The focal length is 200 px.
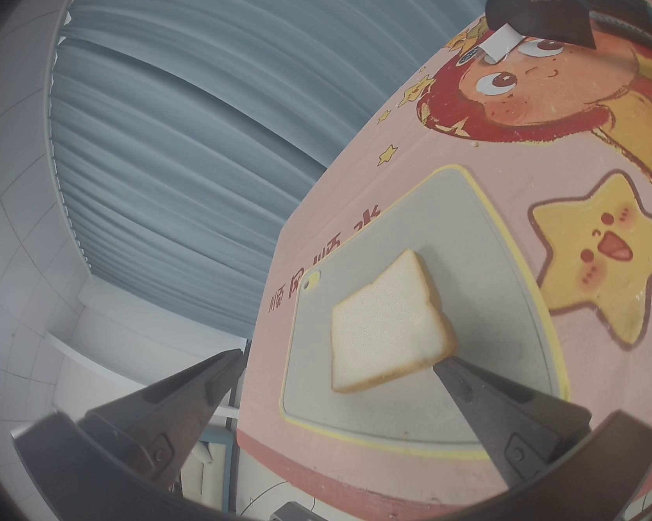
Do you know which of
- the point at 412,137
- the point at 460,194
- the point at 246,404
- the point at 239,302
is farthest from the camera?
the point at 239,302

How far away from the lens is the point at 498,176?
104mm

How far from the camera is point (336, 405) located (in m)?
0.143

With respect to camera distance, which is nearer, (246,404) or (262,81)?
(246,404)

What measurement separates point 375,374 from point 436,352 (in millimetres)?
43

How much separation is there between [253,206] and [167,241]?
0.937 meters

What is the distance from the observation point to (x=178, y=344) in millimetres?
2518

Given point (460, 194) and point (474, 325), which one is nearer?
point (474, 325)

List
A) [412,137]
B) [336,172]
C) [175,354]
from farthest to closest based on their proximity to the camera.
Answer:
[175,354] → [336,172] → [412,137]

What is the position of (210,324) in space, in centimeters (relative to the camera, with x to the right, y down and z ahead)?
(-174.0, 95.6, 277.3)

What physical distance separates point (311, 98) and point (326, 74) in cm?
12.4

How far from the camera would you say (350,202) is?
0.942 ft

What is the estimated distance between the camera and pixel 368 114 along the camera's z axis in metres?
0.776

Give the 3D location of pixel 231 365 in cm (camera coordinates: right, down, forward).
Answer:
(-4.6, 5.0, 8.7)

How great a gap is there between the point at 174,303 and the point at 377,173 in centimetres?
307.3

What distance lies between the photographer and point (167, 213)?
4.068 ft

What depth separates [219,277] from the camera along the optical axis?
1792 millimetres

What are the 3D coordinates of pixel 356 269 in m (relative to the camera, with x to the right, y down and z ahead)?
(0.031, 0.009, 0.201)

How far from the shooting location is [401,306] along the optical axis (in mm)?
121

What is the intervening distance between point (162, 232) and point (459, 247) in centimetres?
190.2

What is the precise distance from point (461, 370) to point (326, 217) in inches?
12.07

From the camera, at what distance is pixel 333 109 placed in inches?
29.96

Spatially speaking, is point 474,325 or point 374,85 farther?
point 374,85
